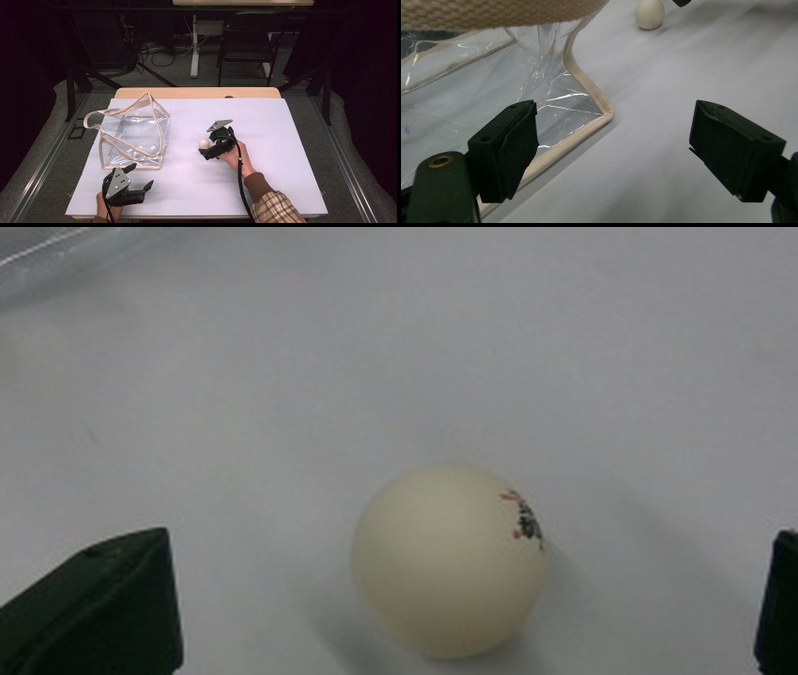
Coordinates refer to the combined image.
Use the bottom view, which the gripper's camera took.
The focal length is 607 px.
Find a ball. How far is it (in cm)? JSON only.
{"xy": [449, 559], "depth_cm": 10.9}
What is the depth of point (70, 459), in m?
0.157
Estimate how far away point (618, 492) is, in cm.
15.4
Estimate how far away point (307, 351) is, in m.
0.174
